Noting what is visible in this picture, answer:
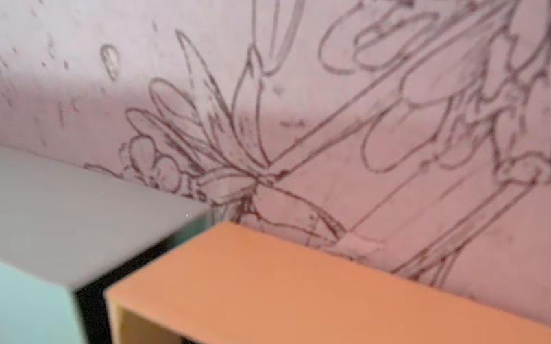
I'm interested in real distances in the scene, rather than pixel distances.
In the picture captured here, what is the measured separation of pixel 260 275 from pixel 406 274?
26 mm

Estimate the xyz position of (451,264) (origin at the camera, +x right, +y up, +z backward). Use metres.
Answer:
(0.029, -0.014, -0.074)

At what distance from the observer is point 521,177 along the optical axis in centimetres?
6.5

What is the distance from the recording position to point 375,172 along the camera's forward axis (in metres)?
0.077

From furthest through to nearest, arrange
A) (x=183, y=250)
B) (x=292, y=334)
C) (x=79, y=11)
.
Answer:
1. (x=79, y=11)
2. (x=183, y=250)
3. (x=292, y=334)

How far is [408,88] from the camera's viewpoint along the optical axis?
0.234 feet

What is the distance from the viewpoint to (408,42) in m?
0.070

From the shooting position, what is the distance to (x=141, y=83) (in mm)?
100

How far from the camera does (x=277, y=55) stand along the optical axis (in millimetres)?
82

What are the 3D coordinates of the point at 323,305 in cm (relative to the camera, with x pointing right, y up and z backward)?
(0.8, -2.0, -7.0)

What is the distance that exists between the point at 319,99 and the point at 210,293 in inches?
1.37

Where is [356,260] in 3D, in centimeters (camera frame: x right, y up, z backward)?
(1.5, -1.5, -8.3)

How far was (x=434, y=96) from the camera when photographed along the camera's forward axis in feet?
0.228

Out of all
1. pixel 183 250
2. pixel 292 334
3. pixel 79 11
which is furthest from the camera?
pixel 79 11

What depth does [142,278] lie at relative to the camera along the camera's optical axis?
7.6 centimetres

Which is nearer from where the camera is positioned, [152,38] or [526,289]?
[526,289]

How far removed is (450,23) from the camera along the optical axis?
0.217 feet

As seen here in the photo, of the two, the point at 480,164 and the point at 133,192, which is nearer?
the point at 480,164

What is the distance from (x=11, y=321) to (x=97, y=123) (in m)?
0.045

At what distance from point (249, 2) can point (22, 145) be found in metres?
0.081

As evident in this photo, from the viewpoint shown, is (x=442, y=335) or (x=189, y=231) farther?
(x=189, y=231)

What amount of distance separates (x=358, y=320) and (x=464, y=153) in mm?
28

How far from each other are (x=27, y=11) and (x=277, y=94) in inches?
2.60
